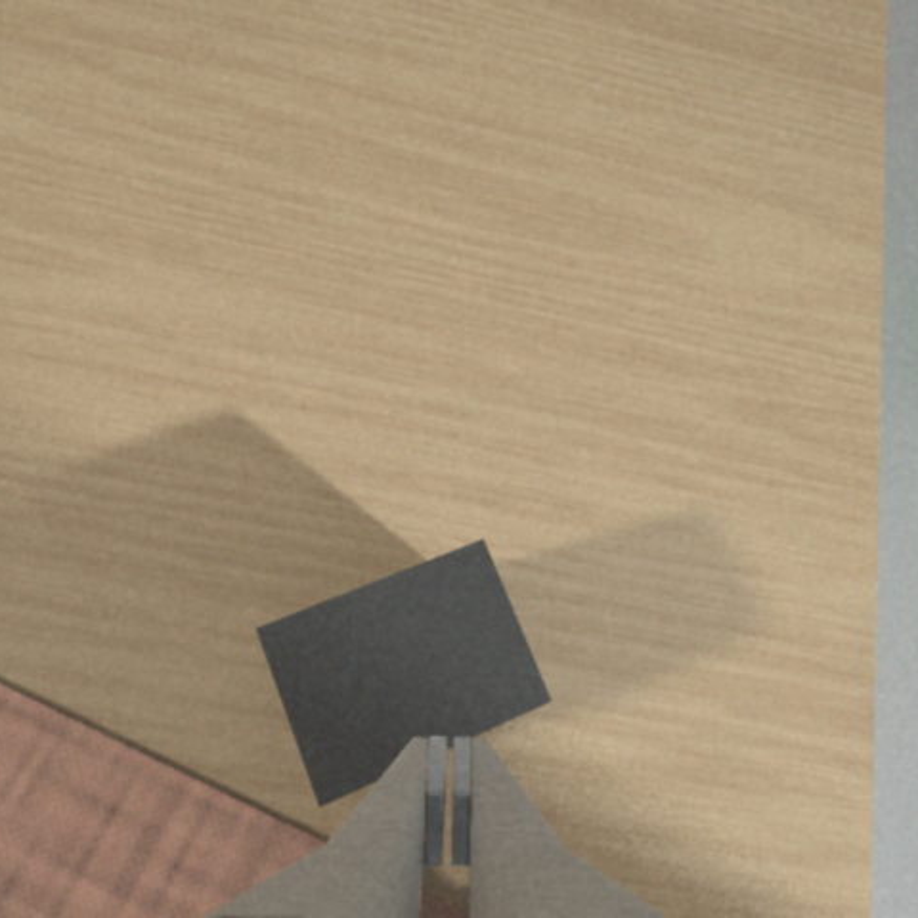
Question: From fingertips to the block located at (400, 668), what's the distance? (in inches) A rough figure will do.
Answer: about 2 inches

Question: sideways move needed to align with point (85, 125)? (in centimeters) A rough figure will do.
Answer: left 12 centimeters

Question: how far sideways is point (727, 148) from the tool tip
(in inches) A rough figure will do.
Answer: right 4 inches

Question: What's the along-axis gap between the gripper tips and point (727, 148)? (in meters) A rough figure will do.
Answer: about 0.20 meters

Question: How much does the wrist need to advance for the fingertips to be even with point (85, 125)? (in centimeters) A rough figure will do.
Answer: about 17 centimeters

